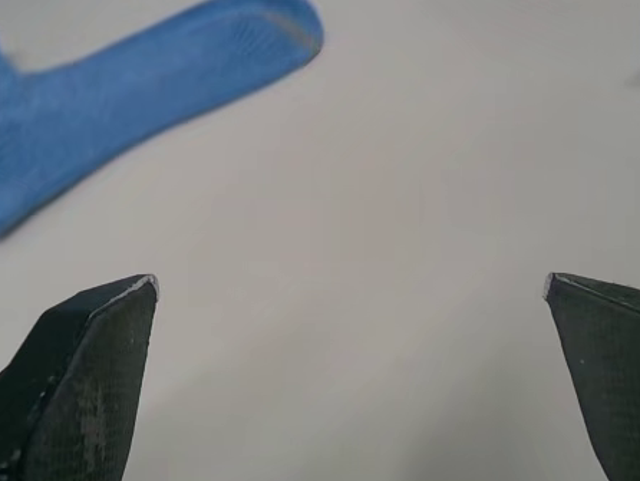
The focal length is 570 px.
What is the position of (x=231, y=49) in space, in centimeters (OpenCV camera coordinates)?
(-4.4, -9.5, 28.1)

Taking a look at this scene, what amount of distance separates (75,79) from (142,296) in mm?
208

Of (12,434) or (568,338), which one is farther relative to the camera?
(568,338)

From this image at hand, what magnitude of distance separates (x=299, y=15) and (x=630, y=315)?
26.3 centimetres

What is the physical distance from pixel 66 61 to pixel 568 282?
0.283 metres

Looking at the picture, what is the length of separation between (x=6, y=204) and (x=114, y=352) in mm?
157

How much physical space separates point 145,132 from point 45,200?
5.2cm

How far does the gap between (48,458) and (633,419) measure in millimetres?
73

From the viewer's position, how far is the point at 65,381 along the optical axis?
0.063m

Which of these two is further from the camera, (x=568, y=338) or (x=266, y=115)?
(x=266, y=115)

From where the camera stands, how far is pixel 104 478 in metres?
0.073

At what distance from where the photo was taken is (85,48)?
302mm

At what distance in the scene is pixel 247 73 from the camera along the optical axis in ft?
0.888

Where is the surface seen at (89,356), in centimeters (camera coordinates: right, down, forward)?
(-2.8, 1.4, 6.9)

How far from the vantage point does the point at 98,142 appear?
23.5 centimetres

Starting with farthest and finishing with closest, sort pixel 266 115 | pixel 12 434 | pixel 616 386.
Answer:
pixel 266 115 → pixel 616 386 → pixel 12 434

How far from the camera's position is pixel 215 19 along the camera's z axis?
297 mm

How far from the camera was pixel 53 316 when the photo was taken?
0.074m

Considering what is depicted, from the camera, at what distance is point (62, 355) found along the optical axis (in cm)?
6.5

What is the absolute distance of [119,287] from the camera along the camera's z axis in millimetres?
89

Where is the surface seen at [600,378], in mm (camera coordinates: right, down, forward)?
(42, 20, 86)

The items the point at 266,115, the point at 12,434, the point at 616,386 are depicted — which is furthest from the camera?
the point at 266,115
